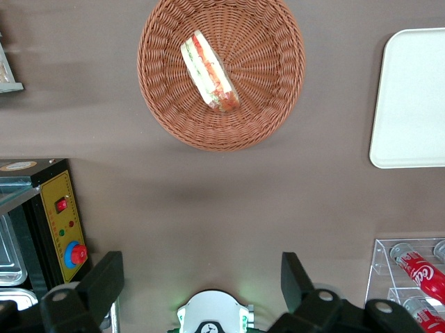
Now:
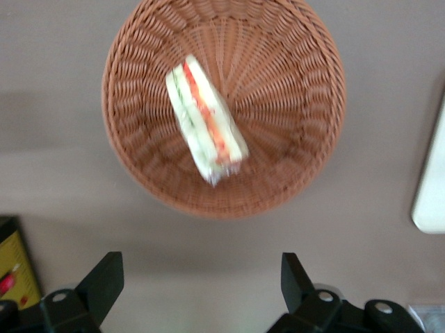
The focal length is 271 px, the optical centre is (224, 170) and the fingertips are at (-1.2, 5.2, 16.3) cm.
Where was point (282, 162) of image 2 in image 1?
[265, 110]
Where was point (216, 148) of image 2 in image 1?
[214, 85]
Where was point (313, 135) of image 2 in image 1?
[286, 88]
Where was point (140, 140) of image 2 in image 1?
[162, 94]
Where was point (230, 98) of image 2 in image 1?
[225, 61]
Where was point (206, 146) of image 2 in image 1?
[208, 85]
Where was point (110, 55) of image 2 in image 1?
[144, 29]
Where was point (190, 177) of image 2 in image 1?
[198, 124]
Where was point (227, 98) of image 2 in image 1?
[223, 61]
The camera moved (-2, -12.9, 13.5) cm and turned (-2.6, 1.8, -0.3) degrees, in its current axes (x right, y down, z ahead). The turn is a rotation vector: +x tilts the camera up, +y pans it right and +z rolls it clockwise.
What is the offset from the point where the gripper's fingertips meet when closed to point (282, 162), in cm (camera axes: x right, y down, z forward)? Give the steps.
Match in image 1: (265, 110)
Lens distortion: small
With the camera's turn undone = (265, 110) rotated by (2.6, -1.8, 0.3) degrees = (257, 97)
Parallax in y = 97 - 162 = -65 px
Pixels from centre = 97 - 170 = -73 px
Depth = (focal length · move down - pixels from centre · move ahead) / parallax = (271 · (-12.9) - (-73) · 13.5) / (-65) = (-3495.9 - (-985.5)) / (-65) = -2510.4 / (-65) = 38.6 cm
Right of the camera = (x - centre x) · depth / focal length = (282 - 224) · 38.6 / 271 = 8.3 cm
Down from the camera = (y - centre y) · depth / focal length = (162 - 170) · 38.6 / 271 = -1.1 cm
From the fingertips = (right, down, depth) - fingertips = (8.3, -1.1, 38.6) - (-1.2, 5.2, 16.3) = (9.5, -6.3, 22.3) cm
Is that point where the fingertips would close? no
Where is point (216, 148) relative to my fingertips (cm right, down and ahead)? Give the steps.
Match in image 1: (214, 85)
Lens distortion: small
With the camera's turn undone = (214, 85) rotated by (2.6, -1.8, 0.3) degrees = (206, 71)
Parallax in y = 71 - 148 = -77 px
Pixels from centre = 71 - 170 = -99 px
Depth = (focal length · move down - pixels from centre · move ahead) / parallax = (271 · (-12.9) - (-99) · 13.5) / (-77) = (-3495.9 - (-1336.5)) / (-77) = -2159.4 / (-77) = 28.0 cm
Right of the camera = (x - centre x) · depth / focal length = (216 - 224) · 28.0 / 271 = -0.8 cm
Down from the camera = (y - centre y) · depth / focal length = (148 - 170) · 28.0 / 271 = -2.3 cm
From the fingertips = (right, down, depth) - fingertips = (-0.8, -2.3, 28.0) - (-1.2, 5.2, 16.3) = (0.4, -7.5, 11.7) cm
Is that point where the fingertips would close? no
